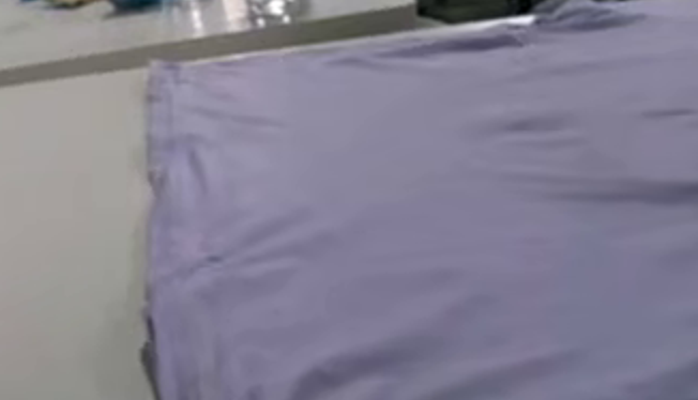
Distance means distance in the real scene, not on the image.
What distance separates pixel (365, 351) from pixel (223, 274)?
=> 7.9 cm
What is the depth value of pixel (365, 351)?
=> 25.9 cm
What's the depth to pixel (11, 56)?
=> 66.5 cm
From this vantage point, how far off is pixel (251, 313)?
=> 28.2 cm
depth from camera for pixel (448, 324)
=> 27.6 cm
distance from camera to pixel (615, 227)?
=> 33.6 cm
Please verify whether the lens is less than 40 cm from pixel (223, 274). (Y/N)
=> Y
